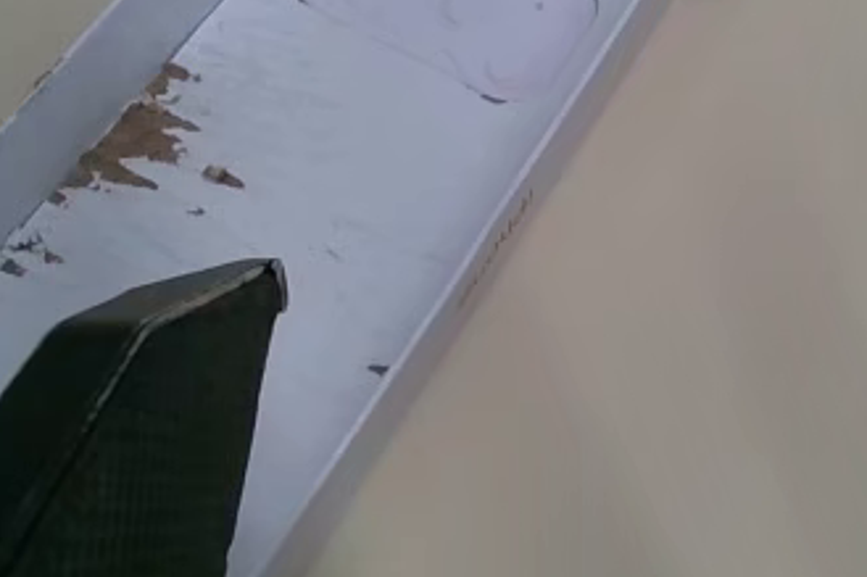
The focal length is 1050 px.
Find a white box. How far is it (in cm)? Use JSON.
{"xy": [383, 38], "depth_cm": 26.6}
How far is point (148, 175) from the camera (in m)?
0.24
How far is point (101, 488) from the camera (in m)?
0.06
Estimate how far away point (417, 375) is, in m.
0.22
